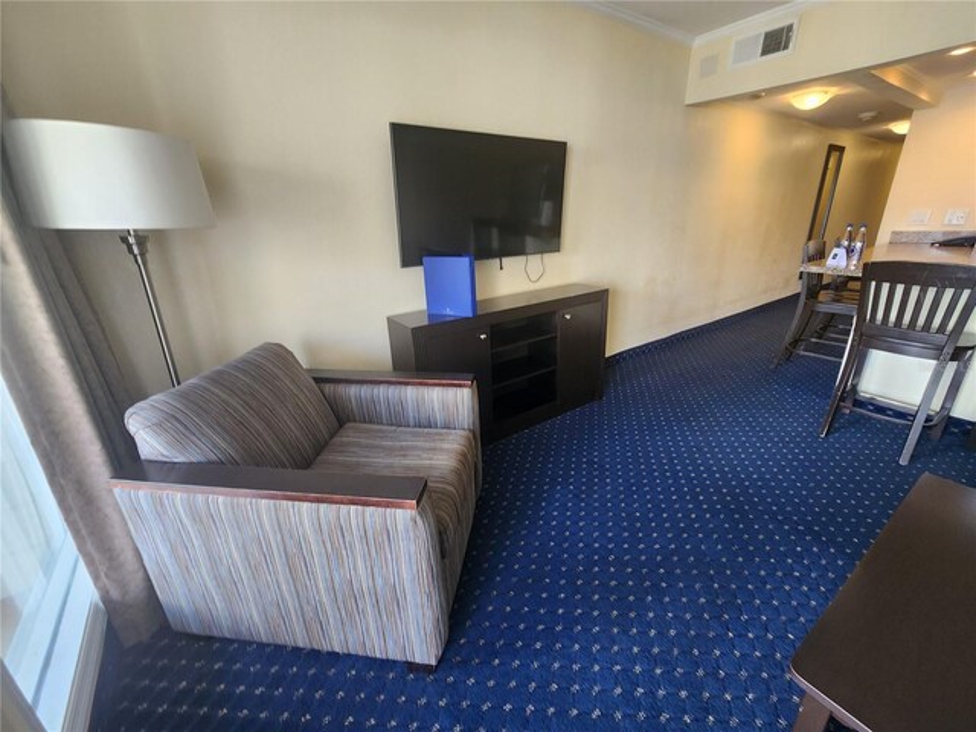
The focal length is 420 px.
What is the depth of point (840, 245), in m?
2.836
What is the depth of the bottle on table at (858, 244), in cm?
289.2
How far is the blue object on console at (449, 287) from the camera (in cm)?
213.3
